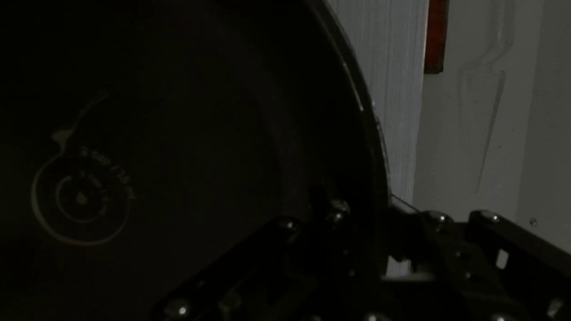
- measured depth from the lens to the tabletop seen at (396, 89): 0.18 m.
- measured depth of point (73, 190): 0.18 m.
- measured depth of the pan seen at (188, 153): 0.18 m.
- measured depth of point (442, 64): 0.35 m.
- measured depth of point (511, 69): 0.35 m.
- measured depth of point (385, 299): 0.08 m.
